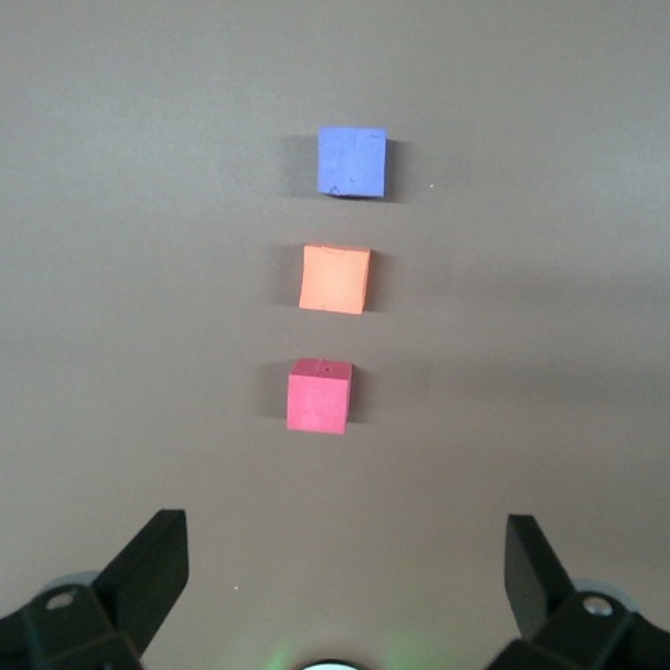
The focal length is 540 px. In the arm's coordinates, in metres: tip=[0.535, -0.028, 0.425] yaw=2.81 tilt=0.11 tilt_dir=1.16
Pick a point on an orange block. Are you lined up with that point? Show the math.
Orange block: pixel (335, 271)
Going straight down, the gripper lands at: (375, 321)
Offset right in the image ≈ -0.035 m
Offset up in the image ≈ 0.059 m
Image right, in the arm's axes = (cos(yaw), sin(yaw)) = (cos(2.81), sin(2.81)) = (-0.946, 0.326)
Image up, in the arm's axes = (-sin(yaw), cos(yaw)) = (-0.326, -0.946)
Move = offset right · image right + offset up · image up = -0.035 · (-0.946, 0.326) + 0.059 · (-0.326, -0.946) = (0.014, -0.067) m
Target = tip + move = (0.535, -0.028) + (0.014, -0.067) = (0.549, -0.095) m
Distance to move = √(0.014² + (-0.067)²) = 0.068 m
Lined up (within 0.02 m)? 0.068 ≥ 0.02, so no
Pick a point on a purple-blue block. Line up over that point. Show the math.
Purple-blue block: pixel (351, 152)
Going straight down, the gripper lands at: (375, 321)
Offset right in the image ≈ -0.018 m
Offset up in the image ≈ 0.166 m
Image right, in the arm's axes = (cos(yaw), sin(yaw)) = (cos(2.81), sin(2.81)) = (-0.946, 0.326)
Image up, in the arm's axes = (-sin(yaw), cos(yaw)) = (-0.326, -0.946)
Move = offset right · image right + offset up · image up = -0.018 · (-0.946, 0.326) + 0.166 · (-0.326, -0.946) = (-0.037, -0.163) m
Target = tip + move = (0.535, -0.028) + (-0.037, -0.163) = (0.498, -0.191) m
Distance to move = √((-0.037)² + (-0.163)²) = 0.167 m
Lined up before moving (within 0.02 m)? 0.167 ≥ 0.02, so no
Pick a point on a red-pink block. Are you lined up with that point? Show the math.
Red-pink block: pixel (318, 384)
Going straight down, the gripper lands at: (375, 321)
Offset right in the image ≈ -0.056 m
Offset up in the image ≈ -0.054 m
Image right, in the arm's axes = (cos(yaw), sin(yaw)) = (cos(2.81), sin(2.81)) = (-0.946, 0.326)
Image up, in the arm's axes = (-sin(yaw), cos(yaw)) = (-0.326, -0.946)
Move = offset right · image right + offset up · image up = -0.056 · (-0.946, 0.326) + (-0.054) · (-0.326, -0.946) = (0.071, 0.033) m
Target = tip + move = (0.535, -0.028) + (0.071, 0.033) = (0.606, 0.005) m
Distance to move = √(0.071² + 0.033²) = 0.078 m
Lined up (within 0.02 m)? 0.078 ≥ 0.02, so no
